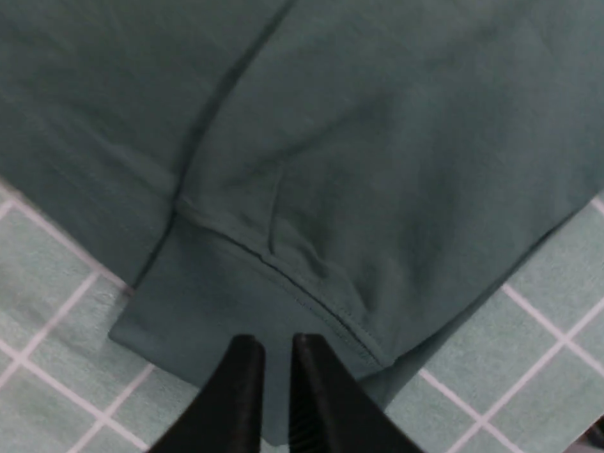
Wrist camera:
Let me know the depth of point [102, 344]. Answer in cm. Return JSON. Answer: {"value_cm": 21.5}
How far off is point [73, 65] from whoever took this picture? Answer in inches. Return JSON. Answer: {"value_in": 7.8}
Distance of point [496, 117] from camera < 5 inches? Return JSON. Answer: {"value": false}
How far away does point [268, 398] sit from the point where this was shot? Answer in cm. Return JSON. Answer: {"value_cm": 22.7}
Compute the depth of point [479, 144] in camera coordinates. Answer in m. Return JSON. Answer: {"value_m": 0.221}
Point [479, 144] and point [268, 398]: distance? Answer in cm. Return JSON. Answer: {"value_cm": 12.7}
